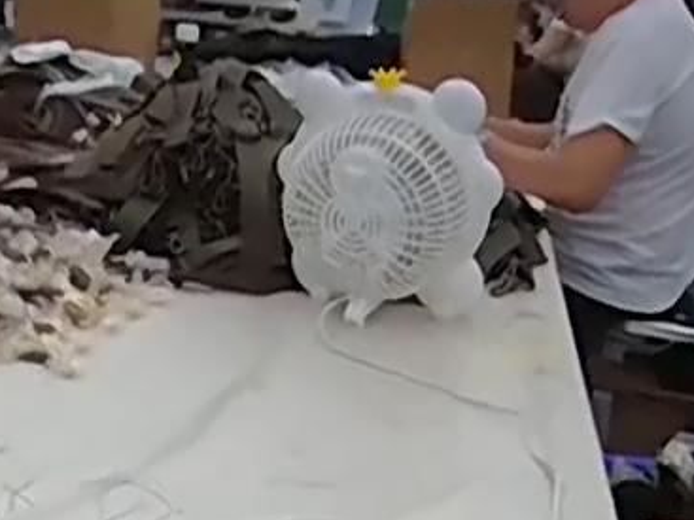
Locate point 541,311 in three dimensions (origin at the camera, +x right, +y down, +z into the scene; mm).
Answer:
(218, 57, 1299)

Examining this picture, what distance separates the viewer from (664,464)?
5.046ft

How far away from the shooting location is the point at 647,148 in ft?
6.06

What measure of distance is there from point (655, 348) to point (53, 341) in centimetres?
125.3

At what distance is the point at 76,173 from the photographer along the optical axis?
4.860 feet

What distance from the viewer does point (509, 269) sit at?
138.7 centimetres

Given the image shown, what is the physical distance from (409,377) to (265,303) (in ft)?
0.77

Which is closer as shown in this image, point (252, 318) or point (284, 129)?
point (252, 318)

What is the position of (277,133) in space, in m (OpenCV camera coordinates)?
(-0.083, -0.151, 1.358)

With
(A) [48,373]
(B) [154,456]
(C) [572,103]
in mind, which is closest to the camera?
(B) [154,456]

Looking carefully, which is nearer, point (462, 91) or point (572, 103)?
point (462, 91)

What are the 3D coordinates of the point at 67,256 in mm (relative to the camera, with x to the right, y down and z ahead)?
(-302, -4, 1226)

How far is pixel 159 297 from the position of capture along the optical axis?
1.22m

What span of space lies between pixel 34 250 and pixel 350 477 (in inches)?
19.39

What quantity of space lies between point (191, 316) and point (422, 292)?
0.25 m

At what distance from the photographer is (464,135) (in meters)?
1.16

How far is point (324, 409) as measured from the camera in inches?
38.80

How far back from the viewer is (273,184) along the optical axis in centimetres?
129.6

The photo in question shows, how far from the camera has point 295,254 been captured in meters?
1.26

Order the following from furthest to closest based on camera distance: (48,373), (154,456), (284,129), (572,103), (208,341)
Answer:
(572,103) > (284,129) > (208,341) > (48,373) > (154,456)

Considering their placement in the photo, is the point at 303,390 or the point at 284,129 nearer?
the point at 303,390

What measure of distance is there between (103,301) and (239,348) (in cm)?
17.1

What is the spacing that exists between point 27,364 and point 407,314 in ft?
1.39
